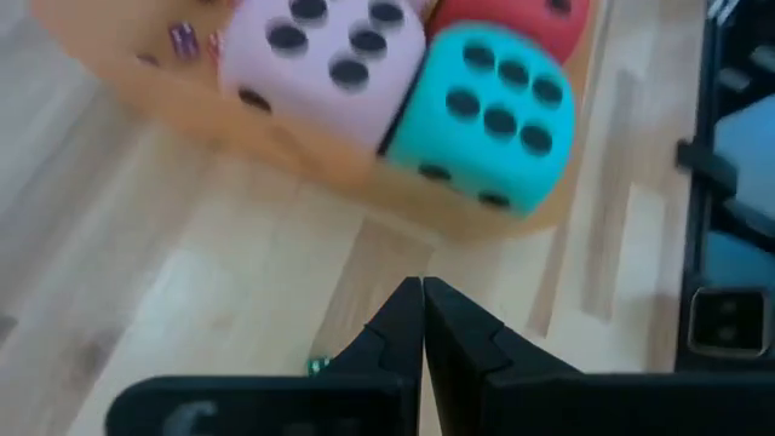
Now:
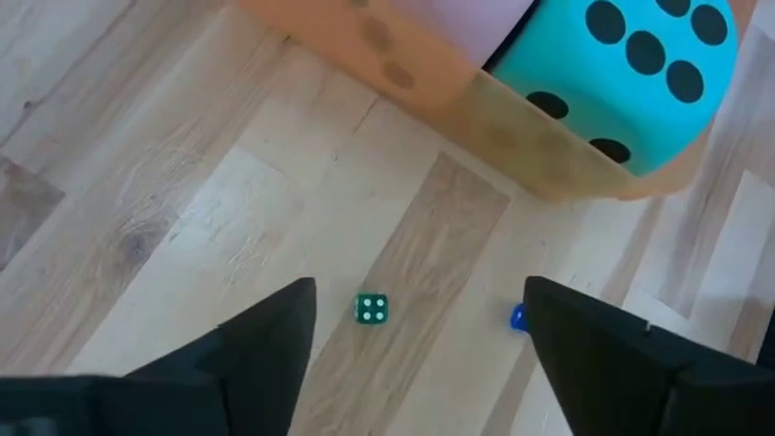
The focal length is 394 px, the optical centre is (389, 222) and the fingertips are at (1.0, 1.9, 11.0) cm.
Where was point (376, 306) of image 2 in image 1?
[323, 366]
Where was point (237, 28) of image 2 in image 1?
[167, 142]
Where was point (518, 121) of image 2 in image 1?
[416, 191]
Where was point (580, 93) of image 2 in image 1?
[455, 163]
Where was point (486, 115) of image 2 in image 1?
[390, 189]
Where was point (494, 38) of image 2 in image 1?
[379, 130]
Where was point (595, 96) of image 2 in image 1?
[467, 164]
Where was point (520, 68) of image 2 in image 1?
[405, 149]
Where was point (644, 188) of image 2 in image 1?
[529, 227]
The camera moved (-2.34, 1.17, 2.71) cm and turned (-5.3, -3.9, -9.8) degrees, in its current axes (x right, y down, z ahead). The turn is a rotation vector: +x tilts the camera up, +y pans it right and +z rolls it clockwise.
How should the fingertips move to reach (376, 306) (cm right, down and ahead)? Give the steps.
Match in image 1: (323, 366)
Lens distortion: small
Corrected for the turn = (323, 366) rotated by (5.3, 3.9, 9.8) degrees = (332, 314)
Shift in x = 332 - 376 = -44 px
Pixels from centre = 332 - 389 = -57 px
Depth = (focal length * move right - pixels from centre * move ahead) / shift = (394 * (-2.34) - (-57) * 2.71) / (-44) = (-921.96 - (-154.47)) / (-44) = -767.49 / (-44) = 17.4 cm
Right of the camera = (x - centre x) * depth / focal length = (376 - 389) * 17.4 / 394 = -0.6 cm
Down from the camera = (y - centre y) * depth / focal length = (306 - 222) * 17.4 / 394 = 3.7 cm
From the fingertips = (right, down, depth) - fingertips = (-0.6, 3.7, 17.4) - (1.0, 1.9, 11.0) = (-1.6, 1.8, 6.4) cm
Is that point where the fingertips would close? no
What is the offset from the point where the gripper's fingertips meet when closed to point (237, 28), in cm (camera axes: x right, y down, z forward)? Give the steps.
Match in image 1: (167, 142)
Lens distortion: small
Corrected for the turn = (167, 142) rotated by (5.3, 3.9, 9.8) degrees = (215, 72)
Shift in y = 72 - 28 = 44 px
Pixels from centre = 72 - 222 = -150 px
Depth = (focal length * move down - pixels from centre * move ahead) / shift = (394 * 1.17 - (-150) * 2.71) / 44 = (460.98 - (-406.5)) / 44 = 867.48 / 44 = 19.7 cm
Right of the camera = (x - centre x) * depth / focal length = (237 - 389) * 19.7 / 394 = -7.6 cm
Down from the camera = (y - centre y) * depth / focal length = (28 - 222) * 19.7 / 394 = -9.7 cm
From the fingertips = (right, down, depth) - fingertips = (-7.6, -9.7, 19.7) - (1.0, 1.9, 11.0) = (-8.6, -11.6, 8.7) cm
Is that point where the fingertips would close? no
